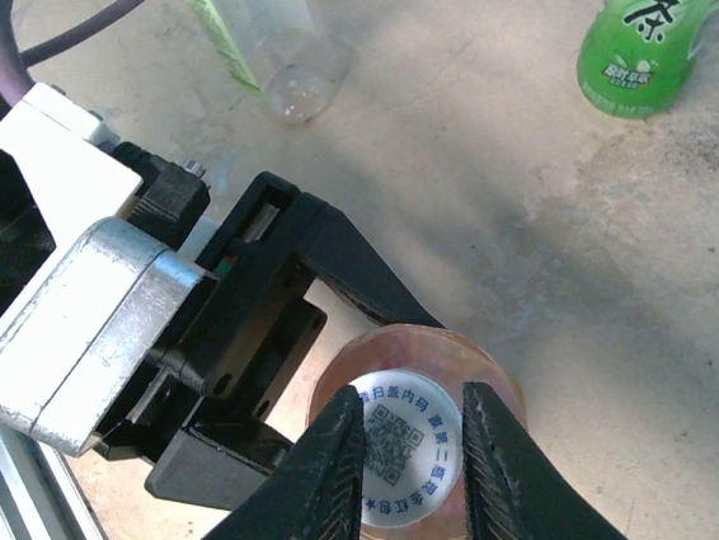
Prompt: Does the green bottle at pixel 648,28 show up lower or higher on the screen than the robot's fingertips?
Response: higher

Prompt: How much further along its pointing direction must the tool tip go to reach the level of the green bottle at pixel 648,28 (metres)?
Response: 0.206 m

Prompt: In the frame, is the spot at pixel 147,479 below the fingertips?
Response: yes

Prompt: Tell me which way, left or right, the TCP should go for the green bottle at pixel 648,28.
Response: right

